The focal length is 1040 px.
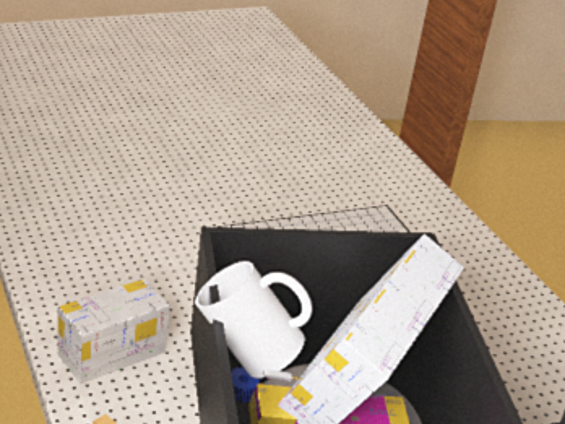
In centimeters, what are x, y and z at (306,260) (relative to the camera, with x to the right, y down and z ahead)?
(3.0, 6.2, 133.1)

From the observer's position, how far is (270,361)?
3.809ft

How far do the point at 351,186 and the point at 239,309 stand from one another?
65.5 cm

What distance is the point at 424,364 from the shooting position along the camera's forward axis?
1.34 metres

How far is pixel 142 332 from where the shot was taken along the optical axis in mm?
1294

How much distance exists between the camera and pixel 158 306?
1.29m

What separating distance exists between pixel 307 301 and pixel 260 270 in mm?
182

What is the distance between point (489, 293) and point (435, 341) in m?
0.27

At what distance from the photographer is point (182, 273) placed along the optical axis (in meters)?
1.49

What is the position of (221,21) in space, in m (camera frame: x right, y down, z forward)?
(-0.133, -0.415, 2.264)

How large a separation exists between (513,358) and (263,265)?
14.61 inches

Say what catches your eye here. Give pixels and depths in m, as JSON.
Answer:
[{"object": "box", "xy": [372, 338], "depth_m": 1.094}]

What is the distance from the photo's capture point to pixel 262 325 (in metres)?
1.15

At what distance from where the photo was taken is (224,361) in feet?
3.58

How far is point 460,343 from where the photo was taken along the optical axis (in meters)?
1.22
